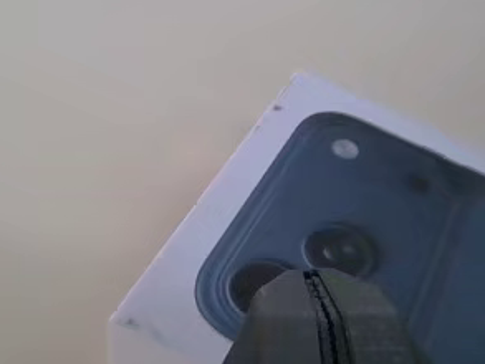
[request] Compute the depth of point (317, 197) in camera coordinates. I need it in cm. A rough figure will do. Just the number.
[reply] 14
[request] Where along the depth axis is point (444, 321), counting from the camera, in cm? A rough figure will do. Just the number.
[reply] 12
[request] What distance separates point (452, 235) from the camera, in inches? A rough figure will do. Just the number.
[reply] 5
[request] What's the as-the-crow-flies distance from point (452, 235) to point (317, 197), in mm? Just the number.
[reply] 29
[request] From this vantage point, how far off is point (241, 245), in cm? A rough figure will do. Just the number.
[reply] 13
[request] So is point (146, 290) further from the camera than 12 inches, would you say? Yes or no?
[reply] No
